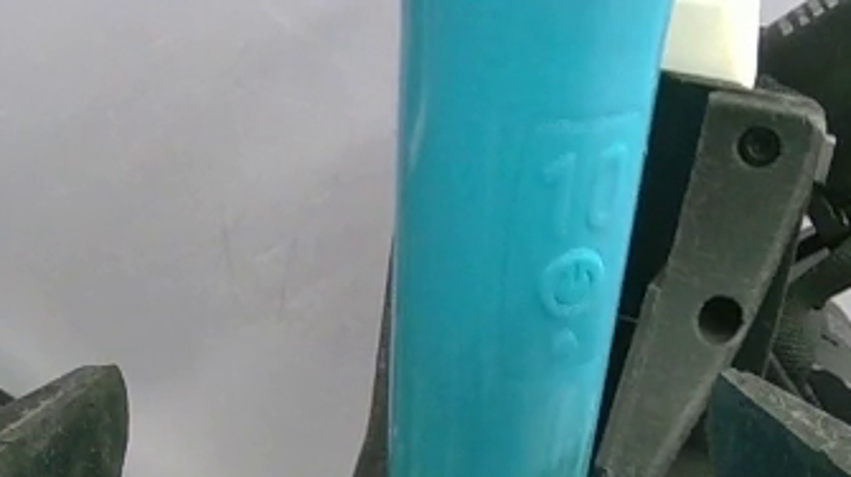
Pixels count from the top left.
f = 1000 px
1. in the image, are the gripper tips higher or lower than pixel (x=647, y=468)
higher
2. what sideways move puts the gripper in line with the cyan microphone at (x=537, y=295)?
right 0.6 inches
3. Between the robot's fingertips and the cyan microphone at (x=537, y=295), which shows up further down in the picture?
the robot's fingertips
